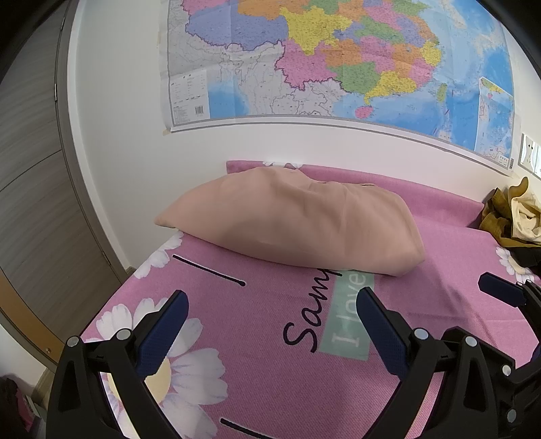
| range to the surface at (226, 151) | 47.0 centimeters. |
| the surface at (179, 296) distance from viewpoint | 9.9 centimeters. |
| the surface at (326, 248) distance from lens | 19.9 centimeters. |
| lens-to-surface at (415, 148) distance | 30.3 centimeters. |
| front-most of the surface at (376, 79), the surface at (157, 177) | The surface at (376, 79). |
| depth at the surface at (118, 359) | 4.6 centimeters. |
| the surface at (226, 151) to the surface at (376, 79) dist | 36.7 centimeters. |
